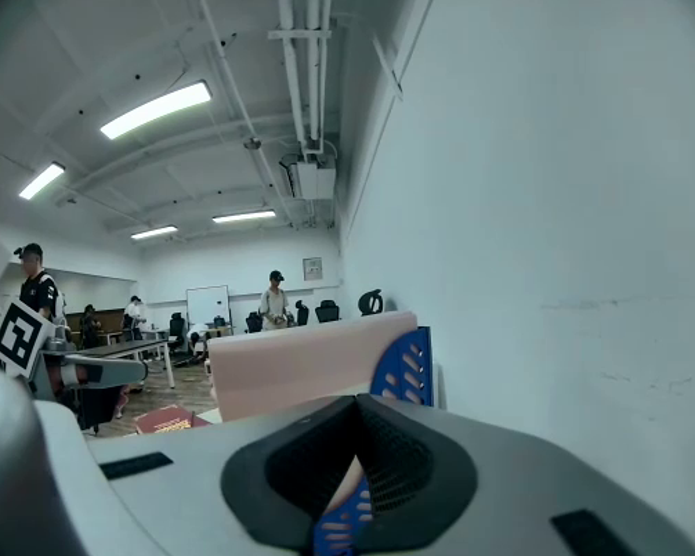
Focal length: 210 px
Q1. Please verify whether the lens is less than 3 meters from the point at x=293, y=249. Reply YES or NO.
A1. NO

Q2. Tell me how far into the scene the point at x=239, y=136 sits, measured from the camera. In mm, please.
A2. About 2544 millimeters

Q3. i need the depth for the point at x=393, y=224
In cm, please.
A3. About 129.0 centimeters

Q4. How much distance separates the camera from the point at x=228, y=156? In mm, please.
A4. About 3059 millimeters

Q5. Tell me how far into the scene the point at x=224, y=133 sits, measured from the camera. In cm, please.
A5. About 250.4 centimeters

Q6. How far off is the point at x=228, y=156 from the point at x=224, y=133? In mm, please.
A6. About 601 millimeters

